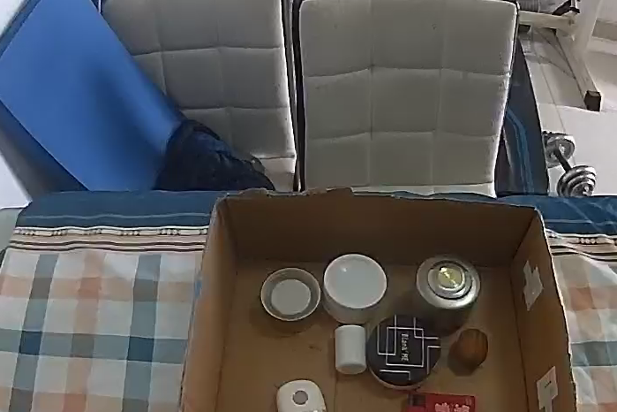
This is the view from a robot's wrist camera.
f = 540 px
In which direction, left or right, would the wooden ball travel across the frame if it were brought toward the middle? left
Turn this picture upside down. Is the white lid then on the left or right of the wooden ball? right
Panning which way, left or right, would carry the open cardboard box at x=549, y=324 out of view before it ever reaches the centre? left
